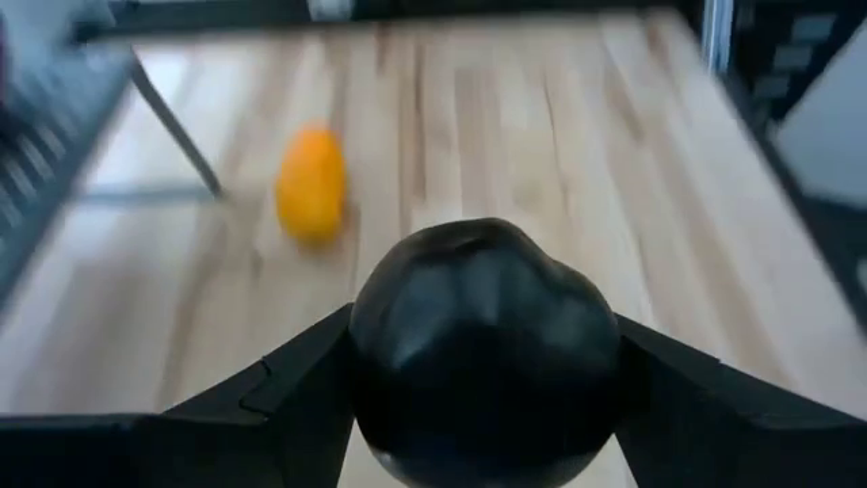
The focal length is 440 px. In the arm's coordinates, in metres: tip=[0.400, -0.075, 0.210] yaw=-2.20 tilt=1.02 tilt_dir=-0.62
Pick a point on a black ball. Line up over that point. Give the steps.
Black ball: at (482, 349)
Where the gripper would land: (478, 324)
Error right in the image ≈ -0.002 m
Error up in the image ≈ -0.020 m
Image right, in the arm's axes = (cos(yaw), sin(yaw)) = (cos(-2.20), sin(-2.20)) = (-0.589, -0.808)
Image up, in the arm's axes = (-sin(yaw), cos(yaw)) = (0.808, -0.589)
Move = error right × image right + error up × image up = -0.002 × (-0.589, -0.808) + (-0.020) × (0.808, -0.589) = (-0.015, 0.013) m
New position = tip + move = (0.400, -0.075) + (-0.015, 0.013) = (0.385, -0.062) m
Distance to move = √((-0.015)² + 0.013²) = 0.01985 m
Lined up already (within 0.02 m)? 0.01985 < 0.02, so yes
